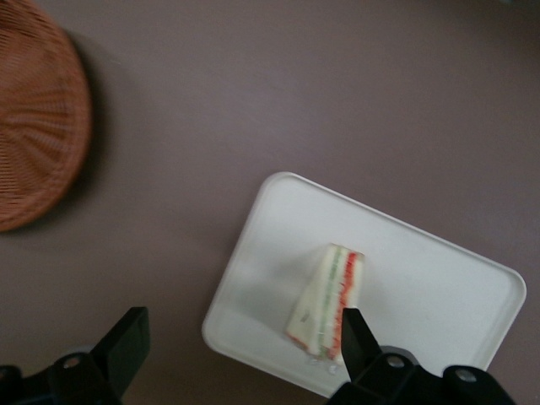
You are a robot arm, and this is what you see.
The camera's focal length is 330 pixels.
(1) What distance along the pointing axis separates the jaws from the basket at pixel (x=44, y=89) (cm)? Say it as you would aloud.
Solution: twenty-eight centimetres
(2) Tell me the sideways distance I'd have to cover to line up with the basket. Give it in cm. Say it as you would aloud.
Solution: left: twenty-seven centimetres
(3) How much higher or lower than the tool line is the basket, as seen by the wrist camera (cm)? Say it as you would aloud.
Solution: up: sixteen centimetres
